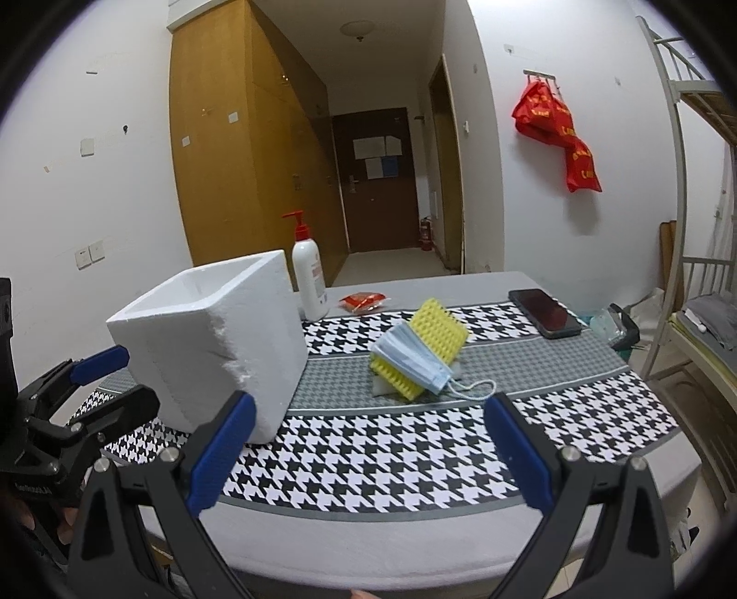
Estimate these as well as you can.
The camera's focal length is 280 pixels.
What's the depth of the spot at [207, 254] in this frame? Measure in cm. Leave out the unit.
154
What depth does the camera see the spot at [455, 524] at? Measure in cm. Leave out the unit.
17
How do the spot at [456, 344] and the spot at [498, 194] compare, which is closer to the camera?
spot at [456, 344]
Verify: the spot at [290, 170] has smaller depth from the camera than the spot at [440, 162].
yes
